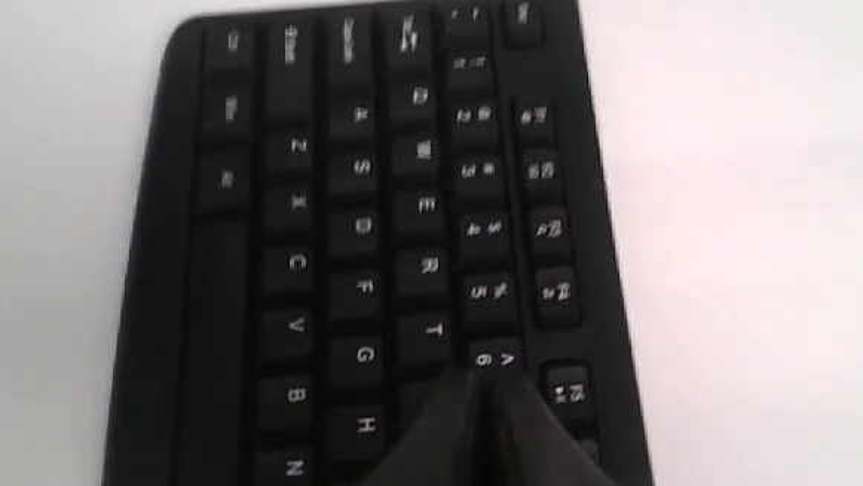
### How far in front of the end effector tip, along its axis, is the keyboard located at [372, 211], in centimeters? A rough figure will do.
approximately 11 centimeters

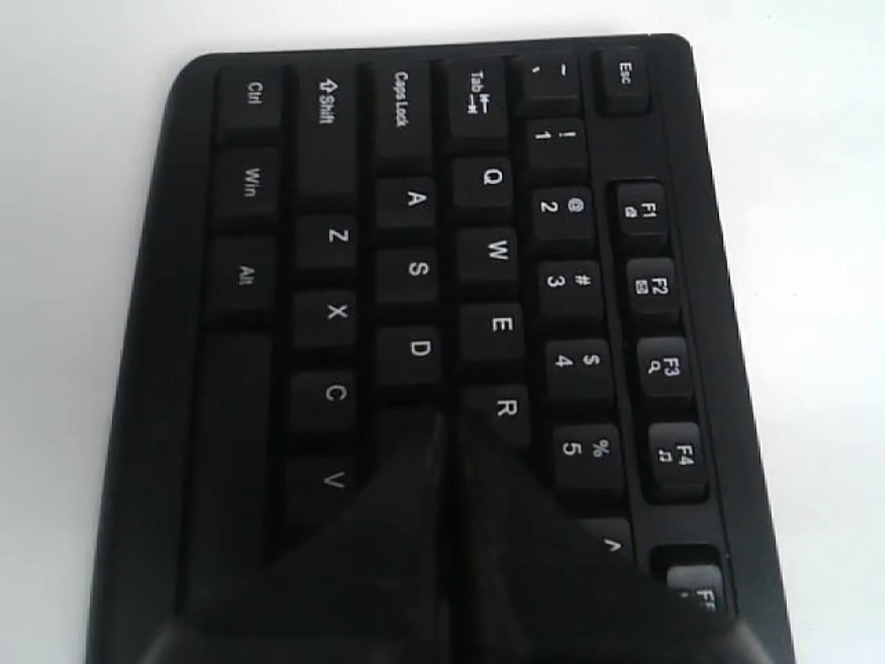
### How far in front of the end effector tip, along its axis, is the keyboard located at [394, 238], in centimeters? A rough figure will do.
approximately 6 centimeters

